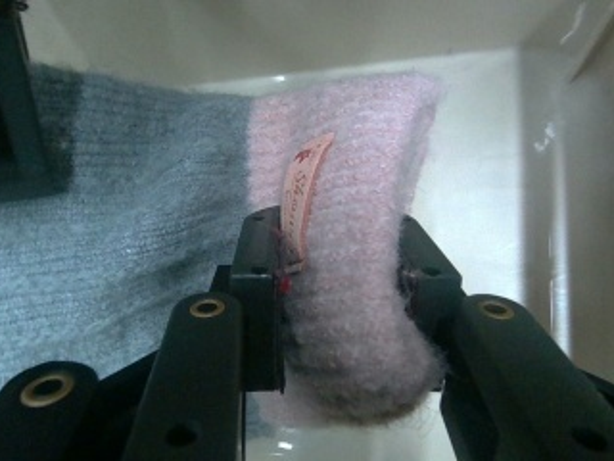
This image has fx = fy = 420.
Of the point at (12,306) and the point at (348,394), which lies nearer to the camera?
The point at (348,394), by the look of it.
Compute the norm of the vector from the point at (348,394) to the point at (96,387). Round it.
It comes to 5 cm.
How far off is the point at (77,239) from the point at (286,287)? Round it.
That's roughly 7 cm.
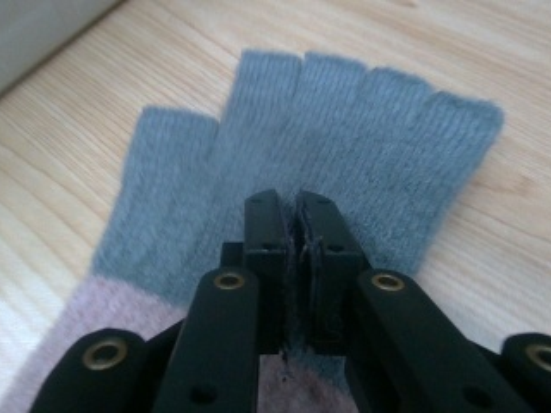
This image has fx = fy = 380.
Of the point at (133,307) and the point at (365,61), which lies nearer to the camera?
The point at (133,307), by the look of it.
Compute the norm of the vector from the point at (360,38) to the point at (281,281). Round it.
It comes to 13 cm.
How far off is the point at (365,61) from the point at (104,190)? Round it.
That's roughly 11 cm.
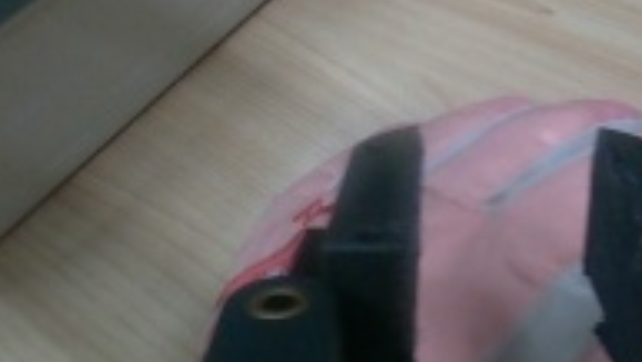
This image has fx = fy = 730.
Of the point at (637,283) and the point at (390,14), which lies nearer to the camera?
The point at (637,283), by the look of it.
Compute the norm of the vector from the point at (390,14) to the point at (637,283). Round it.
It comes to 24 cm.
How far off is the point at (131,24) from the point at (204,88)? Round it.
That's roughly 4 cm.
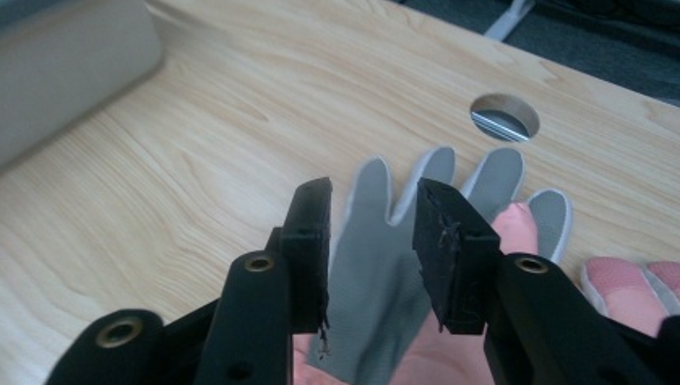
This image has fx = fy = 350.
Of the point at (369,177) and the point at (560,244), which lies nearer to the camera?
The point at (560,244), by the look of it.
Compute the norm of the vector from the point at (369,177) to the point at (96,140). Round it.
It comes to 20 cm.
How far off is the point at (560,244) from the point at (198,255)? Round it.
That's roughly 19 cm.
